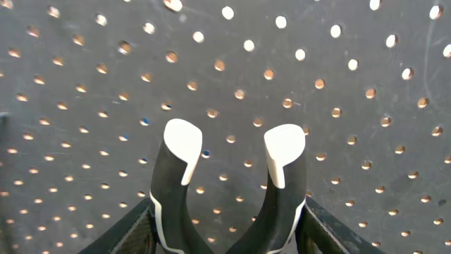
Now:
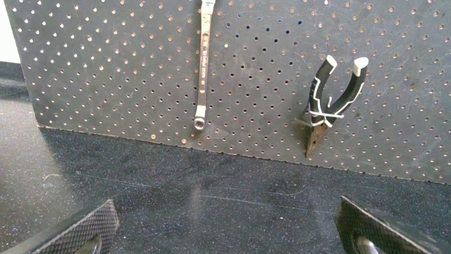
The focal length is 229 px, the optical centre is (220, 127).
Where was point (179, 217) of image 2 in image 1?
out of view
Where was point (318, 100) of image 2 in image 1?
out of view
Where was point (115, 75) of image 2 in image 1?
out of view
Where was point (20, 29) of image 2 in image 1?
out of view
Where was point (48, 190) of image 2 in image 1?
out of view
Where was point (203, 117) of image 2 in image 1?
out of view
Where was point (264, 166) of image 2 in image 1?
out of view
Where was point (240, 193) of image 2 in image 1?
out of view
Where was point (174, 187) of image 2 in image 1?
out of view
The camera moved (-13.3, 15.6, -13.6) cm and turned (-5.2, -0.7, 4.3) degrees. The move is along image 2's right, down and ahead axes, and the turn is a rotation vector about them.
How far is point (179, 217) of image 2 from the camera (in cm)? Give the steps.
Match in image 1: out of view, so can't triangulate
Depth by eye ≈ 26.6 cm
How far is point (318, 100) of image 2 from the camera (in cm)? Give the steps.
Match in image 1: out of view, so can't triangulate
Depth by eye ≈ 29.3 cm
